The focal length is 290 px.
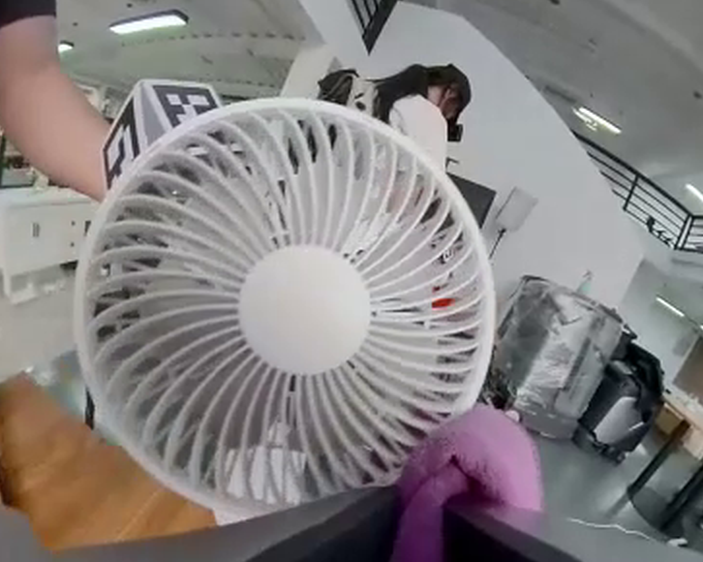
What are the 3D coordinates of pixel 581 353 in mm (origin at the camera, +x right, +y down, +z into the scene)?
(1470, 415, 1462)

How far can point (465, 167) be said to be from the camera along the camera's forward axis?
2778 mm

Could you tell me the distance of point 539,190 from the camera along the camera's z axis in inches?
103.60

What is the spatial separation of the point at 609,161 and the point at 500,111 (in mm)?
2890

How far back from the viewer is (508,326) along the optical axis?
6.402ft

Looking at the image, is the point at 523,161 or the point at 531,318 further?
the point at 523,161

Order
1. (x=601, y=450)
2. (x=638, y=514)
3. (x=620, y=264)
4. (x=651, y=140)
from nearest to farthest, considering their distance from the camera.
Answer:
(x=638, y=514), (x=601, y=450), (x=620, y=264), (x=651, y=140)

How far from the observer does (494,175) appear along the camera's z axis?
2721mm

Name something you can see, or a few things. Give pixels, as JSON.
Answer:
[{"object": "white fan", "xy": [287, 309]}, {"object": "wooden desk", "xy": [31, 464]}, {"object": "purple cloth", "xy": [428, 545]}]

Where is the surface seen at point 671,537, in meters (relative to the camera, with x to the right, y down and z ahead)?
(1.888, 1.491, 0.637)

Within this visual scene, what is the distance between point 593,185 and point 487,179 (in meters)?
1.226

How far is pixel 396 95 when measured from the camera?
83.5 cm

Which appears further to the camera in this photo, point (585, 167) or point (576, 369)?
point (585, 167)

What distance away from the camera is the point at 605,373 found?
1.574m

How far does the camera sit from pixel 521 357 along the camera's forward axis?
1.689m

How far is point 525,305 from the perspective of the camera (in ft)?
5.935

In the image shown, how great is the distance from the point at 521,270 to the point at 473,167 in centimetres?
116.8

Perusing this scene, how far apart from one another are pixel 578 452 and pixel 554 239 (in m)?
2.149
